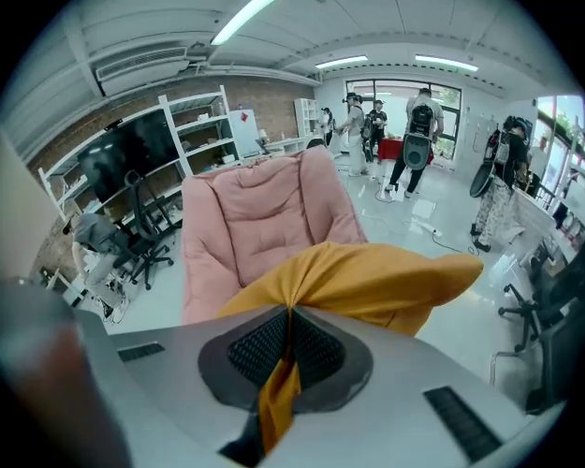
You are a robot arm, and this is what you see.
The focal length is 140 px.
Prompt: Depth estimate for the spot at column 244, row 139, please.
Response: Approx. 2.354 meters

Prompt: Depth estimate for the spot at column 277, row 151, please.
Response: Approx. 1.793 meters

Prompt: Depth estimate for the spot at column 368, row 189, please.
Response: Approx. 2.115 meters

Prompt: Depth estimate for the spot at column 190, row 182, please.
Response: Approx. 0.491 meters

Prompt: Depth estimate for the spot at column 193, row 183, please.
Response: Approx. 0.493 meters

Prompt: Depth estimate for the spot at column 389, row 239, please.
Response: Approx. 1.250 meters

